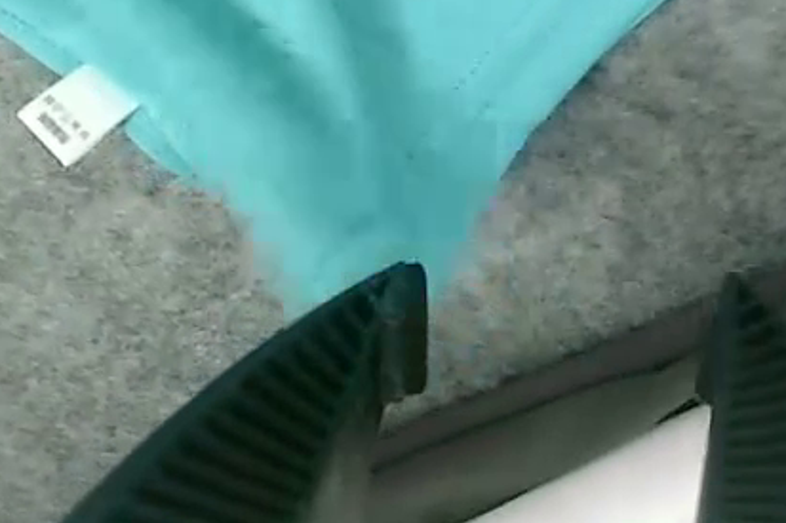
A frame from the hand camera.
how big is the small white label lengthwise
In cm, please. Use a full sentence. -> The length of the small white label is about 2.1 cm.
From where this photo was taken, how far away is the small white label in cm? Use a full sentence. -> The range from the camera to the small white label is 18.3 cm.
